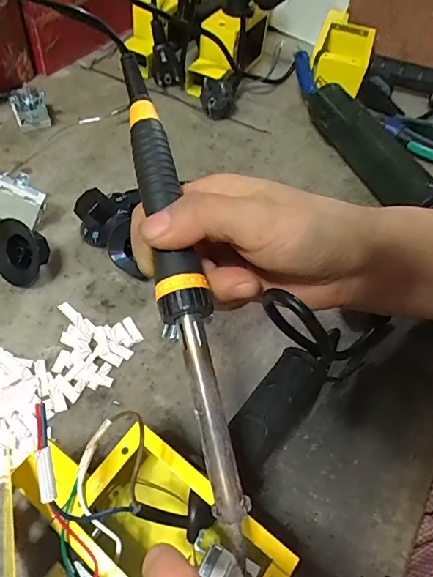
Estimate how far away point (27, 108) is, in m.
0.415
